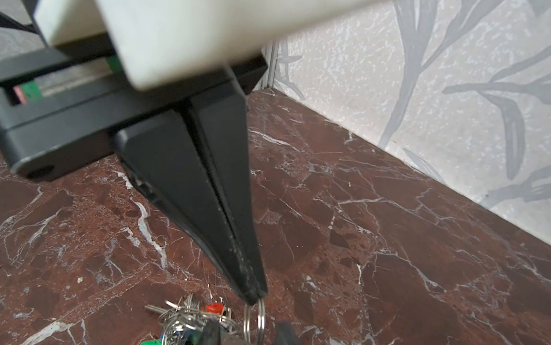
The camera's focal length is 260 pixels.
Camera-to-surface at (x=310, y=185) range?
44.6 cm.
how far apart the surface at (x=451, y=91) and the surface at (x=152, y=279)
55.5 cm.
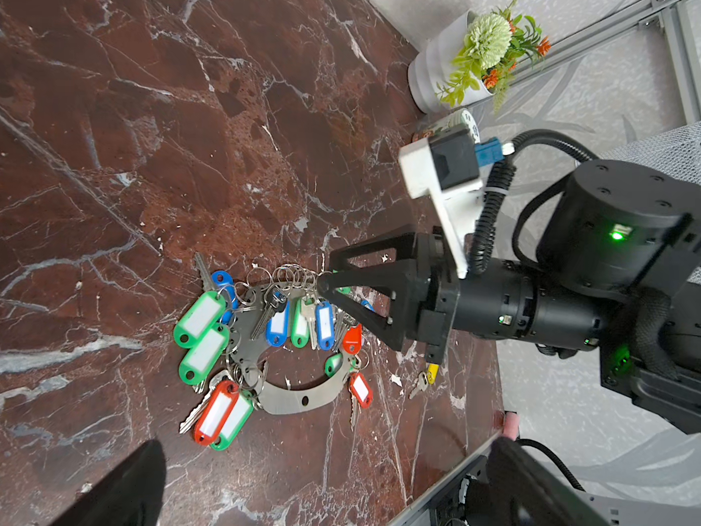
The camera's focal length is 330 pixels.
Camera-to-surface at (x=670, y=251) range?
19.6 cm.
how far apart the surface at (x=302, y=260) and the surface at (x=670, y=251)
28.3 cm.
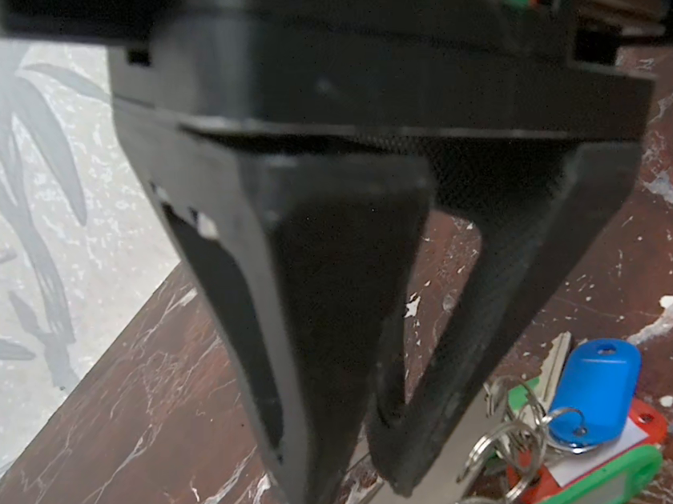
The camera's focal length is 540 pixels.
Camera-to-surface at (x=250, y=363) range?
10.4 cm.
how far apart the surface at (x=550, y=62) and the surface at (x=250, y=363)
7.1 cm.
